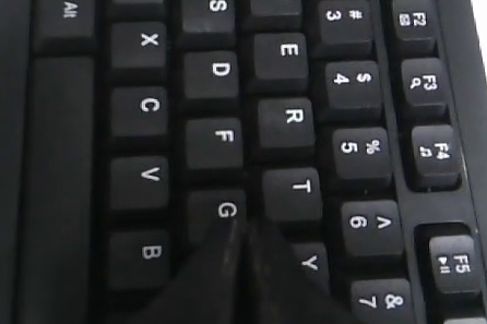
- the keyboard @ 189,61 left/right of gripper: Left
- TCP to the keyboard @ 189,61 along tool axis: 41 mm
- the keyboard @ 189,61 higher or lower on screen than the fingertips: Higher
